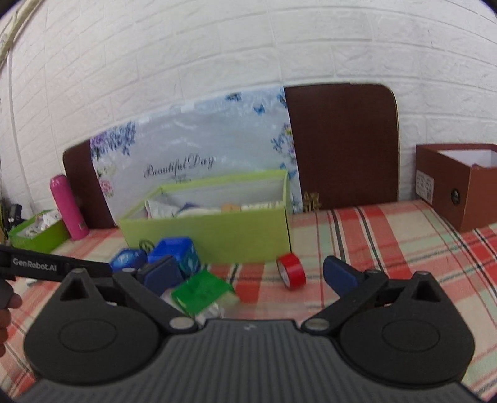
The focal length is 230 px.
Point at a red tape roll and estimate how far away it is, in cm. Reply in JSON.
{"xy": [291, 271], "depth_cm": 25.5}
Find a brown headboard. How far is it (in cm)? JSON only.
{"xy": [341, 146], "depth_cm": 39.8}
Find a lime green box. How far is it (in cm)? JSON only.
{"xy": [212, 229], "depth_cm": 31.5}
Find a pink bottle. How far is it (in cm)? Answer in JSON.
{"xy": [69, 207], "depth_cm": 51.1}
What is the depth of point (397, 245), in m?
0.29
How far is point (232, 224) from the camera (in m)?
0.31
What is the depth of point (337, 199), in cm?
43.8
